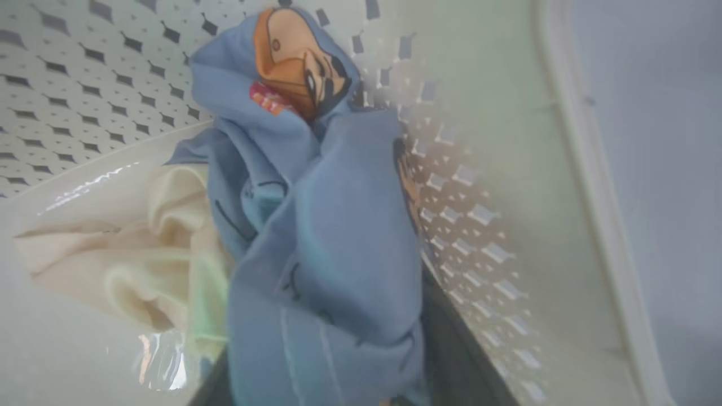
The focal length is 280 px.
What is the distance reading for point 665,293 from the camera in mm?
244

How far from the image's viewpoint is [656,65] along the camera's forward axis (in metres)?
0.229

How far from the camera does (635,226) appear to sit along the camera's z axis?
231 mm

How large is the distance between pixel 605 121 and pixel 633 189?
65 millimetres

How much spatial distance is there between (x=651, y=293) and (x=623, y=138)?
143mm

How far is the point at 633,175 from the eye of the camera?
22.7 cm

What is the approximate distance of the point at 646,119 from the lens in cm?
22.8

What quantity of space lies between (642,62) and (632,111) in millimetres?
47

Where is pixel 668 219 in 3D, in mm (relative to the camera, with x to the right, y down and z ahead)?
(283, 1, 241)

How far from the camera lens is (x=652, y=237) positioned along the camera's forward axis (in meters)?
0.237

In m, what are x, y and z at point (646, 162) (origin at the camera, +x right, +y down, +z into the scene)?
(0.249, -0.049, 0.231)

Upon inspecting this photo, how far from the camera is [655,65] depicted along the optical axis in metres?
0.228

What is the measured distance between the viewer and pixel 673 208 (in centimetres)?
24.2
